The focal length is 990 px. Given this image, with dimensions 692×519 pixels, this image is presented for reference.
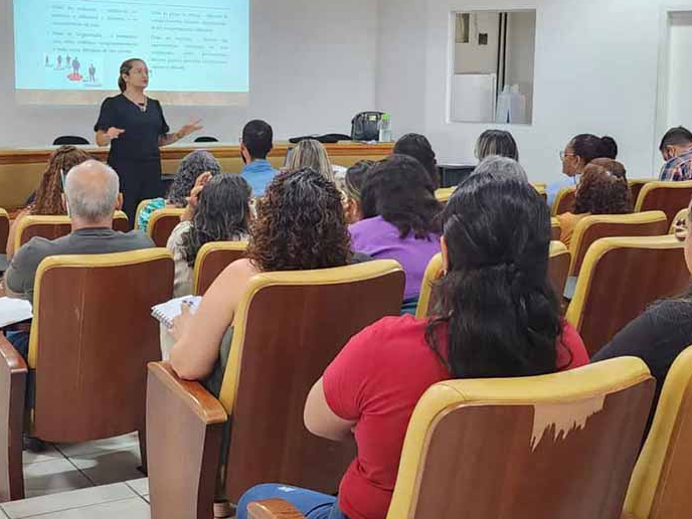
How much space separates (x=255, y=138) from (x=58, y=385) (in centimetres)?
284

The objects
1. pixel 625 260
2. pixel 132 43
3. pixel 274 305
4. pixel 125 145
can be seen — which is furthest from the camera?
pixel 132 43

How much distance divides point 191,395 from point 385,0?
906cm

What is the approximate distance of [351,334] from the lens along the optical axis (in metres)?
2.32

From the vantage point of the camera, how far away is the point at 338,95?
10.8 metres

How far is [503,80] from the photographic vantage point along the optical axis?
10.7 metres

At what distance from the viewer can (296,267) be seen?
240 centimetres

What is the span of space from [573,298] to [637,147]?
653 cm

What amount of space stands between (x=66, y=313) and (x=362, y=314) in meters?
0.99

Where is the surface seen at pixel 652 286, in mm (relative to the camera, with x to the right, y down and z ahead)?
(916, 80, 2968)

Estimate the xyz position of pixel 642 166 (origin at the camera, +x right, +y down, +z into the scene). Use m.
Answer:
(2.70, -0.85, 9.03)

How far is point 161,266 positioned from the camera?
2.94m

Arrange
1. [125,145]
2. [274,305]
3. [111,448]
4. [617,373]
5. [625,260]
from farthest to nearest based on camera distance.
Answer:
[125,145] > [111,448] > [625,260] > [274,305] > [617,373]

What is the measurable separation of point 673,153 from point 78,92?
16.6 ft

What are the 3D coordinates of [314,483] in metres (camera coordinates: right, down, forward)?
(-0.08, 0.55, 2.43)

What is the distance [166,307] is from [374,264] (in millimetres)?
658

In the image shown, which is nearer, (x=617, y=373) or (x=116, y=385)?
(x=617, y=373)

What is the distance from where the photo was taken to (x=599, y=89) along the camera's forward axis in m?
9.22

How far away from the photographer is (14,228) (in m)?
3.93

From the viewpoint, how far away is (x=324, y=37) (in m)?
10.6

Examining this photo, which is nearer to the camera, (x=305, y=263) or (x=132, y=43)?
(x=305, y=263)

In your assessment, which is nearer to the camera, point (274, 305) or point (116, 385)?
point (274, 305)

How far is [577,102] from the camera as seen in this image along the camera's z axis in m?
9.37
